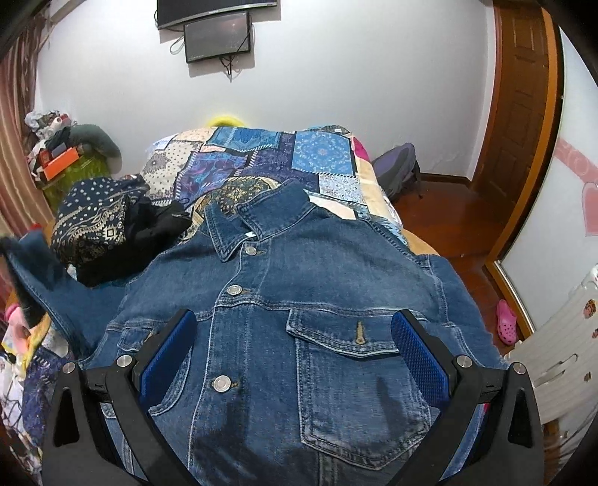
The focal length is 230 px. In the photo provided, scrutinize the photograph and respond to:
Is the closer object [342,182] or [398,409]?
[398,409]

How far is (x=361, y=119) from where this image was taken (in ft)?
4.45

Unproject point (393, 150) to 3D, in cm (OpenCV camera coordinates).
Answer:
(67.0, -63.7, 132.1)

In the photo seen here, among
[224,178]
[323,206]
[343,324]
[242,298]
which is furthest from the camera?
[224,178]

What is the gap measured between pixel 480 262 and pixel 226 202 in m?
1.36

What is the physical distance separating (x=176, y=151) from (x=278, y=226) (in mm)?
535

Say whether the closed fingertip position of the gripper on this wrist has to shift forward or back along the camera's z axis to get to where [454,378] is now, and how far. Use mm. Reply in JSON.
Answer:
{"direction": "back", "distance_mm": 74}

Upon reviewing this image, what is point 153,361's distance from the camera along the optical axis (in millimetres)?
65

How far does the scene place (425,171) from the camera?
1656mm

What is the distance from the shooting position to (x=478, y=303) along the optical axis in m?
0.82

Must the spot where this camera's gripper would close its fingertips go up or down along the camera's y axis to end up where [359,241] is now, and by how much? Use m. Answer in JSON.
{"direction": "up", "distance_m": 0.045}

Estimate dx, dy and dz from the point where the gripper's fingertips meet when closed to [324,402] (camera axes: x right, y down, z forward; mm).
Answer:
(23, 79, 14)

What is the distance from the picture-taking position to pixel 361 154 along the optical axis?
2.461 feet

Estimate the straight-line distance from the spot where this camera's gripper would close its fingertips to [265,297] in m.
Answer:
0.10

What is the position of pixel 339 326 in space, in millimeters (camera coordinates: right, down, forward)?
(42, 71, 194)

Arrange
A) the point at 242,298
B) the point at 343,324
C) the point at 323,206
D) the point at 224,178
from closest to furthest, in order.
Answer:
the point at 343,324
the point at 242,298
the point at 323,206
the point at 224,178

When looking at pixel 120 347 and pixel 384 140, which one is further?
pixel 384 140

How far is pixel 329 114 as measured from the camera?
1329mm

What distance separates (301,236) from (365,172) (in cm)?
49.8

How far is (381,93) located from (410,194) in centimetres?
76.1

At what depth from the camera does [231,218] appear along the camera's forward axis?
357mm

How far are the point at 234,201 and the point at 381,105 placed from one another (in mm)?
1436

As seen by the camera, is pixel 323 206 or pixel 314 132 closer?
pixel 323 206

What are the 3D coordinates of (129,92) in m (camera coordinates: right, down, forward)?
(-1.098, -1.048, 0.990)

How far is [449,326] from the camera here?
0.21 m

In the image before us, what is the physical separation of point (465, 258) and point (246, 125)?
5.159 feet

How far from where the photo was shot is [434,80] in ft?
3.60
